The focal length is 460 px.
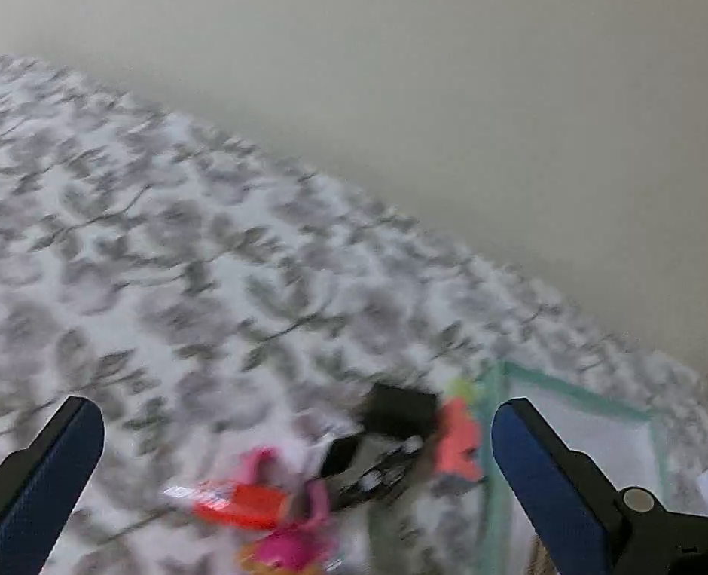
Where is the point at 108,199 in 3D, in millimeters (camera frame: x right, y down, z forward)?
(-240, -86, 403)

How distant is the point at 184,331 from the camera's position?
0.339 m

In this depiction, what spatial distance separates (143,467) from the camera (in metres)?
0.256

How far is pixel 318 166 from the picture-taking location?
591mm

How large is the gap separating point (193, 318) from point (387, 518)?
0.695 feet

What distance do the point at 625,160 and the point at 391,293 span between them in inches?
13.40

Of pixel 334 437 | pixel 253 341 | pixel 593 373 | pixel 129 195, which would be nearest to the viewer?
pixel 334 437

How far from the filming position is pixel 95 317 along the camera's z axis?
0.313 metres

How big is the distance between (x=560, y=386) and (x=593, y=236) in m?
0.233

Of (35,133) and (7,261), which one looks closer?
(7,261)

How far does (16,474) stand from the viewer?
0.065 m

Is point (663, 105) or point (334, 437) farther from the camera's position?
point (663, 105)

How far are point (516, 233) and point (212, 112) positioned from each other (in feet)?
1.433

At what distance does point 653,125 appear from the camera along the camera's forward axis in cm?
44.9

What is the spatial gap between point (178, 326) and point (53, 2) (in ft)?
2.020

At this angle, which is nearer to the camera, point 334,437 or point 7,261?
point 334,437

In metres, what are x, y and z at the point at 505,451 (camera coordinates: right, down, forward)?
(0.038, 0.040, 0.105)

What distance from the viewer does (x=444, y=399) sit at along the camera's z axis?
387 millimetres

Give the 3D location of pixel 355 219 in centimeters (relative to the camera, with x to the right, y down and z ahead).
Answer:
(0.2, -7.6, 52.1)

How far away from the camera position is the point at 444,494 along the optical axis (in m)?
0.323

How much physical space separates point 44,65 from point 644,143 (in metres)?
0.860

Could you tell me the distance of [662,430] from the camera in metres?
0.468

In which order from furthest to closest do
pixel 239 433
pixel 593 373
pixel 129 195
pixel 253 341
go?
pixel 593 373 > pixel 129 195 > pixel 253 341 > pixel 239 433
